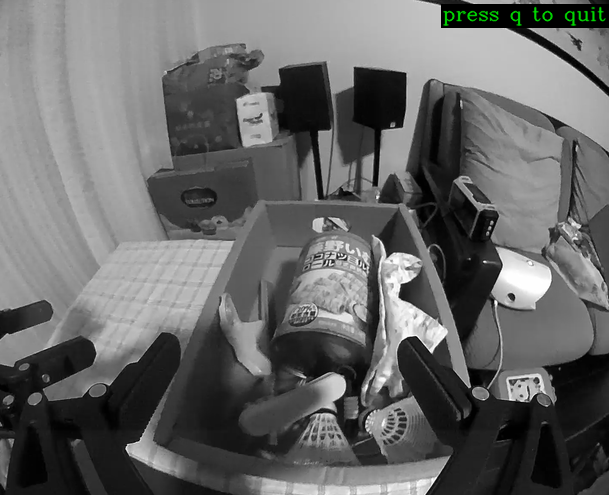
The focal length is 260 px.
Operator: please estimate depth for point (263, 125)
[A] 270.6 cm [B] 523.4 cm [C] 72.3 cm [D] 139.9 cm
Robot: [C] 72.3 cm
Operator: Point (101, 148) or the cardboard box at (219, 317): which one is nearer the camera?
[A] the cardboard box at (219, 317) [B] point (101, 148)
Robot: [A] the cardboard box at (219, 317)
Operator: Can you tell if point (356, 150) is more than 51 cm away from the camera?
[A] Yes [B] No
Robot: [A] Yes
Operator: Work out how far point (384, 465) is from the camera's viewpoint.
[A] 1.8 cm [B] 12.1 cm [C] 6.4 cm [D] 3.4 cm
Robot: [B] 12.1 cm
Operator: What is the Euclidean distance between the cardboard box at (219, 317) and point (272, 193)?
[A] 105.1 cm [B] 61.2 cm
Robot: [B] 61.2 cm
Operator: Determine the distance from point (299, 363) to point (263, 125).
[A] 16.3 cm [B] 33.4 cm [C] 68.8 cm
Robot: [C] 68.8 cm
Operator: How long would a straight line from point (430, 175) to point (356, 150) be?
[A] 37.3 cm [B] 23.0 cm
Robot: [A] 37.3 cm
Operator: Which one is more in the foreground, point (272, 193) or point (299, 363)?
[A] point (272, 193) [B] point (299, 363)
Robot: [B] point (299, 363)
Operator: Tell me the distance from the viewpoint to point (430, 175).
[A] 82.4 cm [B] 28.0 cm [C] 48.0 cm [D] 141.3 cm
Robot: [A] 82.4 cm
